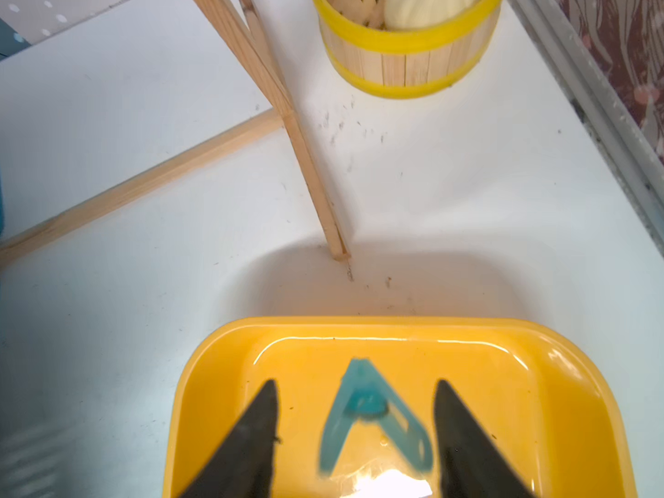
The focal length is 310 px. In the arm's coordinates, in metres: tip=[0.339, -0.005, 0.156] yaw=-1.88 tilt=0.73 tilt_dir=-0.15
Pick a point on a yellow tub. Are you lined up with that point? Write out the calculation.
Yellow tub: at (387, 324)
Going straight down, the gripper lands at: (380, 342)
Gap right in the picture ≈ 0.008 m
Gap up in the picture ≈ 0.015 m
Picture right, in the arm's axes = (cos(yaw), sin(yaw)) = (cos(-1.88), sin(-1.88)) = (-0.304, -0.953)
Picture up, in the arm's axes = (-sin(yaw), cos(yaw)) = (0.953, -0.304)
Move = gap right × picture right + gap up × picture up = 0.008 × (-0.304, -0.953) + 0.015 × (0.953, -0.304) = (0.012, -0.012) m
New position = tip + move = (0.339, -0.005) + (0.012, -0.012) = (0.351, -0.017) m
Length of the move = √(0.012² + (-0.012)²) = 0.017 m
Lined up (within 0.02 m)? 0.017 < 0.02, so yes
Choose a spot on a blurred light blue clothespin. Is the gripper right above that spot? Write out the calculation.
Blurred light blue clothespin: at (359, 396)
Going straight down, the gripper lands at: (380, 342)
Gap right in the picture ≈ -0.016 m
Gap up in the picture ≈ -0.036 m
Picture right, in the arm's axes = (cos(yaw), sin(yaw)) = (cos(-1.88), sin(-1.88)) = (-0.304, -0.953)
Picture up, in the arm's axes = (-sin(yaw), cos(yaw)) = (0.953, -0.304)
Move = gap right × picture right + gap up × picture up = -0.016 × (-0.304, -0.953) + (-0.036) × (0.953, -0.304) = (-0.029, 0.026) m
New position = tip + move = (0.339, -0.005) + (-0.029, 0.026) = (0.310, 0.021) m
Length of the move = √((-0.029)² + 0.026²) = 0.039 m
Lined up (within 0.02 m)? 0.039 ≥ 0.02, so no
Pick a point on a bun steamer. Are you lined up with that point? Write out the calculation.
Bun steamer: at (410, 43)
Going straight down, the gripper lands at: (380, 342)
Gap right in the picture ≈ 0.028 m
Gap up in the picture ≈ 0.198 m
Picture right, in the arm's axes = (cos(yaw), sin(yaw)) = (cos(-1.88), sin(-1.88)) = (-0.304, -0.953)
Picture up, in the arm's axes = (-sin(yaw), cos(yaw)) = (0.953, -0.304)
Move = gap right × picture right + gap up × picture up = 0.028 × (-0.304, -0.953) + 0.198 × (0.953, -0.304) = (0.180, -0.087) m
New position = tip + move = (0.339, -0.005) + (0.180, -0.087) = (0.519, -0.092) m
Length of the move = √(0.180² + (-0.087)²) = 0.200 m
Lined up (within 0.02 m)? 0.200 ≥ 0.02, so no
